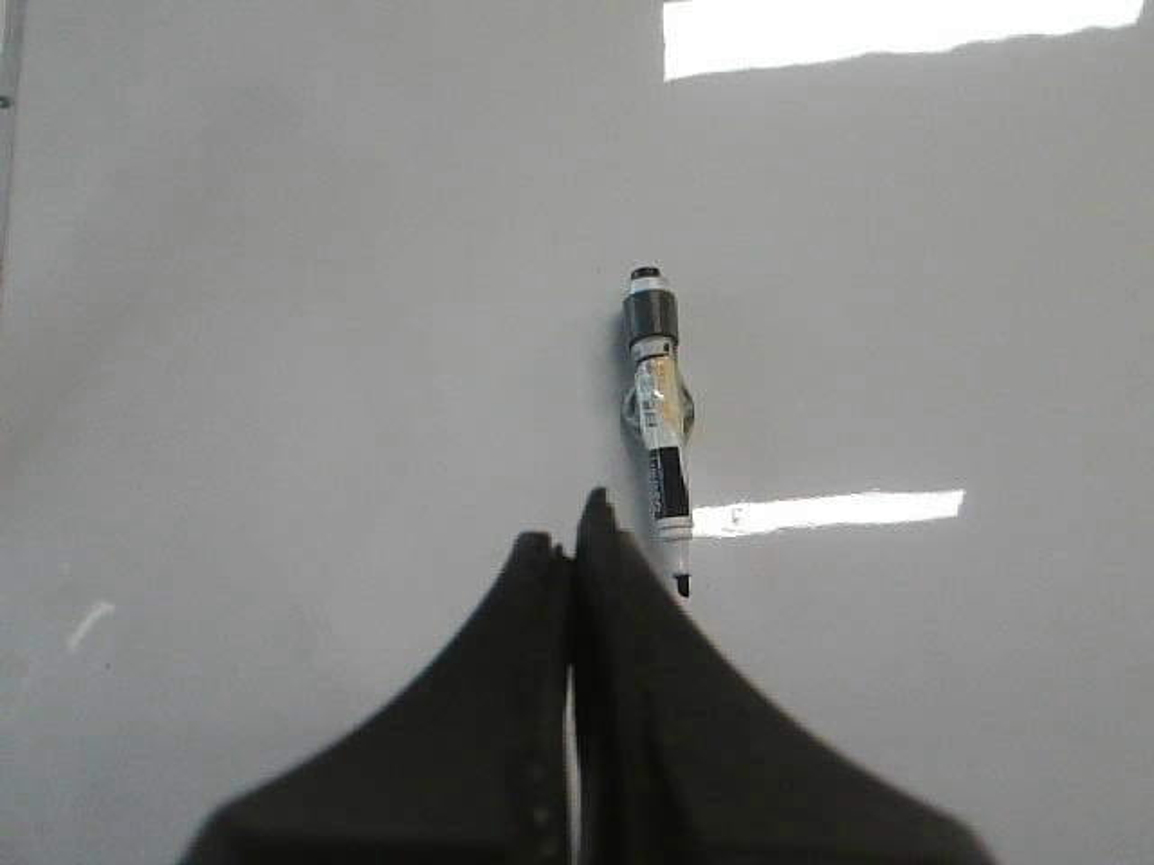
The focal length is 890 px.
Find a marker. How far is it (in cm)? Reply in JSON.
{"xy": [659, 424], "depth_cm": 35.1}
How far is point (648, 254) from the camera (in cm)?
39.0
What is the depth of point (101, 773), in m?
0.352
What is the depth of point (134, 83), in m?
0.408
